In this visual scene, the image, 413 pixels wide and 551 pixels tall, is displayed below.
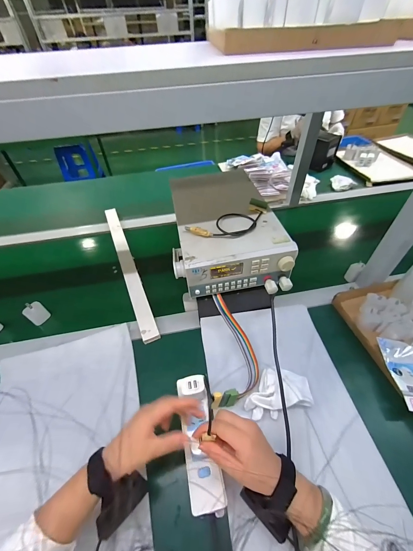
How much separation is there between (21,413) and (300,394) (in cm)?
52.1

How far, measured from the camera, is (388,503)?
34.4 cm

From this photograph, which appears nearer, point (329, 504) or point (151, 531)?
point (329, 504)

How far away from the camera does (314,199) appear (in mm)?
918

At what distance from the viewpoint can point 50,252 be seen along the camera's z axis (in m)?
0.980

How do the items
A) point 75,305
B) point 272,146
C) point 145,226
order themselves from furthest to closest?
point 272,146 > point 145,226 > point 75,305

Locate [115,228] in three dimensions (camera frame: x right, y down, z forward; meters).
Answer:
(-0.311, -0.161, 0.801)

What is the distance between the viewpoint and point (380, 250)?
53.4 cm

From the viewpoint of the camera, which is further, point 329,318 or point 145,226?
point 145,226

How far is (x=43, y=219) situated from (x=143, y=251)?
21.86 inches

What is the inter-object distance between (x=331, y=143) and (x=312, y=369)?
97.5cm

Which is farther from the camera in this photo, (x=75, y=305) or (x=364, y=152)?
(x=364, y=152)

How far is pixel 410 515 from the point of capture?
0.333 meters

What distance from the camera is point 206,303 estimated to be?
0.501 metres

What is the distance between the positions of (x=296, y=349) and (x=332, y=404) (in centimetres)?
11.9

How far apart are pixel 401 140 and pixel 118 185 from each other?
5.034 ft

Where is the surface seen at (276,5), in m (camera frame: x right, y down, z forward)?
(0.097, -0.376, 0.327)

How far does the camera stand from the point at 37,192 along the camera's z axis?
991 millimetres

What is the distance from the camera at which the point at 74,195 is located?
103.4cm

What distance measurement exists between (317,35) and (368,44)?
2.97 inches

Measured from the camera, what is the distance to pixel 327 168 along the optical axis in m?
1.094

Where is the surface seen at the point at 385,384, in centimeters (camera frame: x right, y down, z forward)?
(35.5, 21.6, 46.5)

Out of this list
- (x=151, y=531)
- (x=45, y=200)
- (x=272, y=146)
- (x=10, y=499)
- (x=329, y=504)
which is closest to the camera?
(x=329, y=504)
